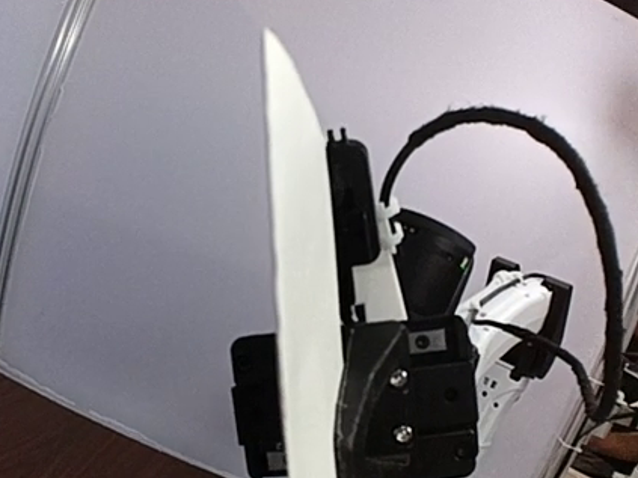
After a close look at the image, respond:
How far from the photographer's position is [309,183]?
0.122m

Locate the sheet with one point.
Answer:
(308, 358)

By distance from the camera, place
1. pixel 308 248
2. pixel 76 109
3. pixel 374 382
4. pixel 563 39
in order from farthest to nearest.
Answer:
pixel 76 109
pixel 563 39
pixel 374 382
pixel 308 248

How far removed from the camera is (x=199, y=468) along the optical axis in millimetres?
712

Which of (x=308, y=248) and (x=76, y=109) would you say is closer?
(x=308, y=248)

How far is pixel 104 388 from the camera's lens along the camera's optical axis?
0.786 meters

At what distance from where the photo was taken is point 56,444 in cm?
62.2

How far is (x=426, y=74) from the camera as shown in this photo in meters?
0.732

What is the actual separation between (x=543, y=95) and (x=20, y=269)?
0.924 m

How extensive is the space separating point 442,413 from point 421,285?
96mm

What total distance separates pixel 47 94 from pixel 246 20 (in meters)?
0.365

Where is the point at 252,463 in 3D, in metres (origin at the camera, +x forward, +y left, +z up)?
(0.203, 0.028, -0.097)

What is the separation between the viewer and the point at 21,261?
2.625ft

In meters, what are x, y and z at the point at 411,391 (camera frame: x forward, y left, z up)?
(0.184, -0.035, -0.057)

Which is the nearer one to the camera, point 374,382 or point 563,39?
point 374,382

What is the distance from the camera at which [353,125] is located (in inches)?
29.27

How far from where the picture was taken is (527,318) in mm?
442

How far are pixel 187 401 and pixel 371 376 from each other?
0.697 meters
